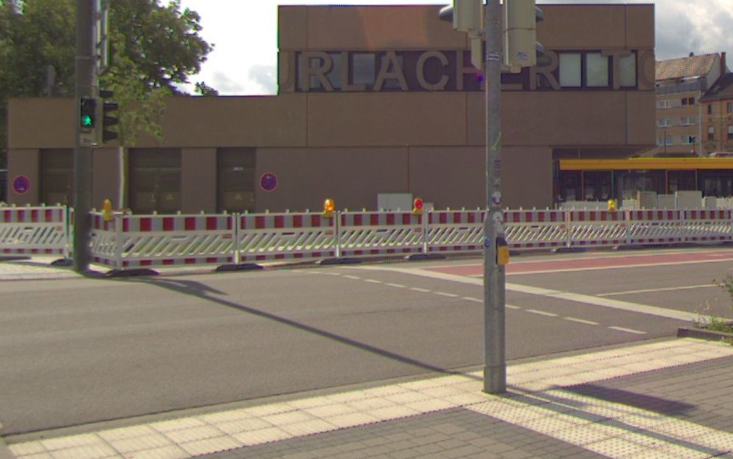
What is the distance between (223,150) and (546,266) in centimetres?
1811

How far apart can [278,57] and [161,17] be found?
47352 mm

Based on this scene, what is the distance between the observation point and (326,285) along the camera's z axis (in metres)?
12.5

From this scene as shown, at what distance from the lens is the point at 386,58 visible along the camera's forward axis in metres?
29.7

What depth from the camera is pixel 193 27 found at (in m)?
80.6

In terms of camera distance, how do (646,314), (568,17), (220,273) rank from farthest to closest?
(568,17), (220,273), (646,314)

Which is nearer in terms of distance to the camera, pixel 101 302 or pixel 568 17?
pixel 101 302

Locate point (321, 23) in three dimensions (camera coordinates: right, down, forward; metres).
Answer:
(-1.50, -6.74, 29.68)

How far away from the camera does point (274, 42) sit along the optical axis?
30.0m

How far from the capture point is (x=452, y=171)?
95.3 feet

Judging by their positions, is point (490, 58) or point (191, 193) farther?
point (191, 193)

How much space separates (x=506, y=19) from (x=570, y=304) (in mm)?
4976

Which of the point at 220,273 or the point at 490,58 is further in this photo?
the point at 220,273

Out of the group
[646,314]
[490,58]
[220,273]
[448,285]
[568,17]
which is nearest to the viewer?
[490,58]

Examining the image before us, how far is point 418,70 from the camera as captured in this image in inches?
1149

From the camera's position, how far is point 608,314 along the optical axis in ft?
31.2

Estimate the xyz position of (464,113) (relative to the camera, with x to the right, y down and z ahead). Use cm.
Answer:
(333, -375, 2890)

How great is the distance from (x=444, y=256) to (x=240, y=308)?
7.15 meters

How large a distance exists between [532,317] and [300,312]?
8.50 feet

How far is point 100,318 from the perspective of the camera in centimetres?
989

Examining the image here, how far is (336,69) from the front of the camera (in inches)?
1167

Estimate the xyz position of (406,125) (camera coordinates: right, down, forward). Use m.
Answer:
(1.36, -3.38, 29.31)

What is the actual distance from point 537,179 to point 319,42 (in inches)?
340
